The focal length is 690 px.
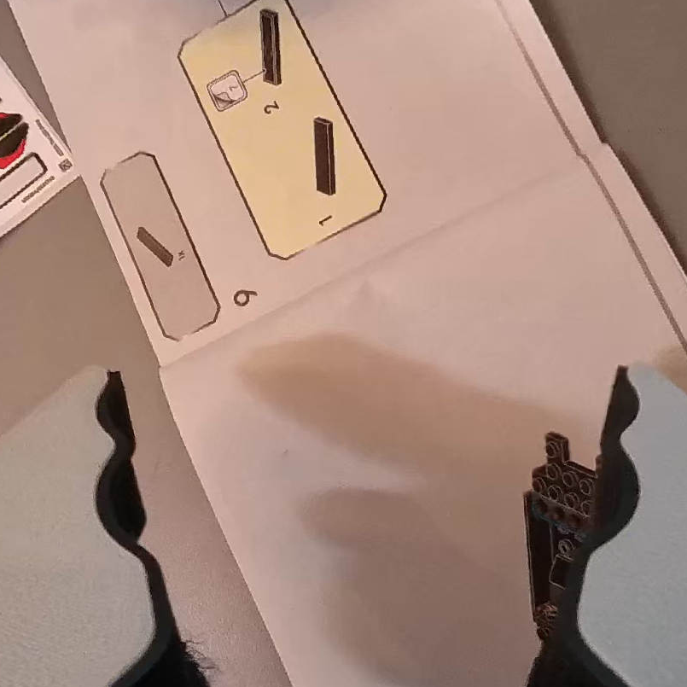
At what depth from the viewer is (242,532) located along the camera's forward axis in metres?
0.17

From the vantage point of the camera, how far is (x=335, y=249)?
18.5 centimetres

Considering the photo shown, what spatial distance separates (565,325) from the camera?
17.0cm

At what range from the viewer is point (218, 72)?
0.20 meters

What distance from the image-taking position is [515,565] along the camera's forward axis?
159 millimetres

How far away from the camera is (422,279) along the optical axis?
17.9 cm

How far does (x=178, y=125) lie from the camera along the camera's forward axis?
201mm

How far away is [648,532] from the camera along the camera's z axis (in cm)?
8.2
